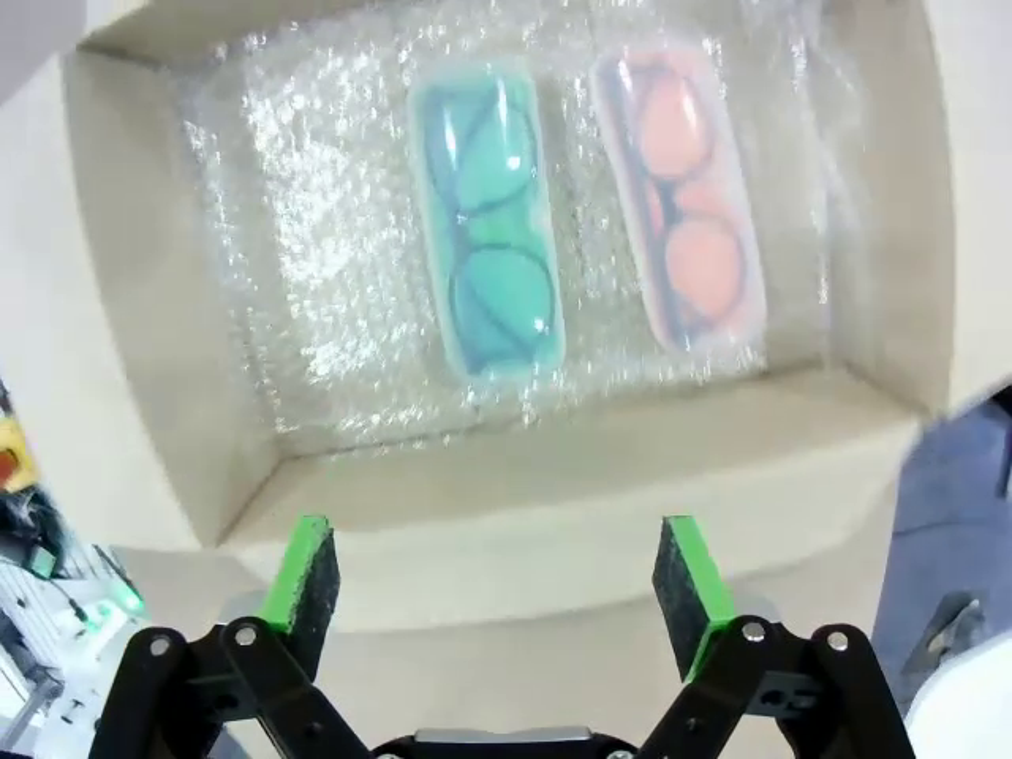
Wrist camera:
Input: check: width of the mint-green case < 10 centimetres? Write 1 for yes and 0 for no.
Output: 1
Input: Checking: how far is the mint-green case from my camera right now? No need to be exact. Answer in a sentence.
Output: The mint-green case has a depth from the camera of 26 centimetres.
